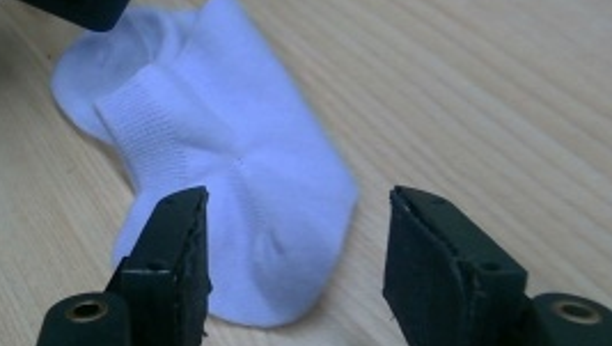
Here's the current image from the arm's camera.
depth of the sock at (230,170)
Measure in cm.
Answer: 16.9 centimeters or so.
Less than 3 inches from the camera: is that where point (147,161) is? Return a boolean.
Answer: false
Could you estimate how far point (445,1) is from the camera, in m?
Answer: 0.225 meters from the camera.
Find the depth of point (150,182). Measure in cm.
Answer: 16.8 centimeters or so.
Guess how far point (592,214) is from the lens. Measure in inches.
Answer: About 6.6 inches from the camera.
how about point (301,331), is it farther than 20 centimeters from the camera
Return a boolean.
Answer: false
